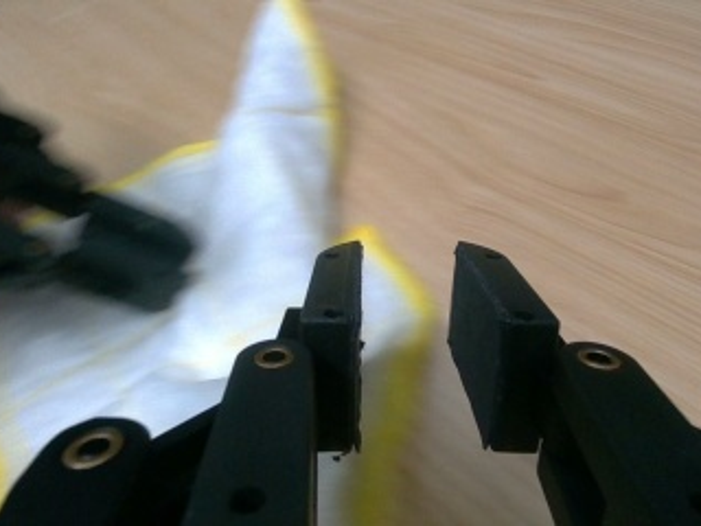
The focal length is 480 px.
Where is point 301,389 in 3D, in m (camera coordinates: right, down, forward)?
(-0.007, 0.017, 0.064)

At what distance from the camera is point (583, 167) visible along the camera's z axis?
21.5 cm

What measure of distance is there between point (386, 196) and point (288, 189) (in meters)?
0.05

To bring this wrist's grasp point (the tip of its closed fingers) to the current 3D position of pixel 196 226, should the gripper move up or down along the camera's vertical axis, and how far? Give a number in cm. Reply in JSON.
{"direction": "up", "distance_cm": 2.1}

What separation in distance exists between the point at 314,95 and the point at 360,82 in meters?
0.04

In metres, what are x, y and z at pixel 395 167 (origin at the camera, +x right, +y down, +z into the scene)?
(0.021, -0.045, 0.226)

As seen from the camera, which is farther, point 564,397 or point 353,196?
point 353,196

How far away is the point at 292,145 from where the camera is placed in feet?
0.72

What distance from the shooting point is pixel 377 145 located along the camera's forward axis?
237 mm

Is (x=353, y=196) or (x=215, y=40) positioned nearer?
(x=353, y=196)

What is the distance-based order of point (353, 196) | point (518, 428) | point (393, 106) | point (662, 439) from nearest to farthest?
point (662, 439), point (518, 428), point (353, 196), point (393, 106)

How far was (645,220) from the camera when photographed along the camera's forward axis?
193mm

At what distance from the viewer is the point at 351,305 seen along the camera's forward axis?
79 millimetres

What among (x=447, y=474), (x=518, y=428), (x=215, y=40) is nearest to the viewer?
(x=518, y=428)

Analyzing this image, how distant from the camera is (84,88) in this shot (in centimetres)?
30.0

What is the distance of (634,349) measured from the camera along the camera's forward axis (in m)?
0.16

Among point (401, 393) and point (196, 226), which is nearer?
point (401, 393)

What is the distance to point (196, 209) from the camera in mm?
208

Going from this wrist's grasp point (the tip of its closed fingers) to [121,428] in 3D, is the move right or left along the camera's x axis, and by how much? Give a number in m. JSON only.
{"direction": "left", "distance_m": 0.040}

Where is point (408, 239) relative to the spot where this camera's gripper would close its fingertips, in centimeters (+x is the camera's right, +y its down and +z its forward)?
(1.3, -1.6, 8.6)

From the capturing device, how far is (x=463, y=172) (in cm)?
22.0

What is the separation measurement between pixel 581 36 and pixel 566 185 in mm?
134

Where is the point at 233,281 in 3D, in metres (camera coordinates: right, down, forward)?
(-0.043, 0.007, 0.176)

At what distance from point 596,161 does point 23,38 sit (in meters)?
0.40

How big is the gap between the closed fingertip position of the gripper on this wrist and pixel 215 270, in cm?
9.3

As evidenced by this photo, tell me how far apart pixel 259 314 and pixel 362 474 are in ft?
0.21

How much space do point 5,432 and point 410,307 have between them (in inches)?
5.76
